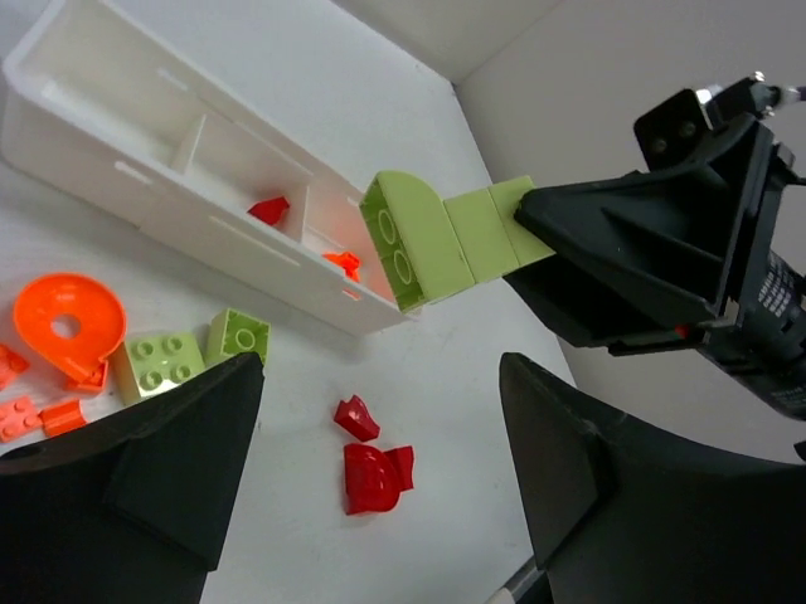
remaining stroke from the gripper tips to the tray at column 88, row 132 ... 130 mm
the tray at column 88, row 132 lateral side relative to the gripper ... Left
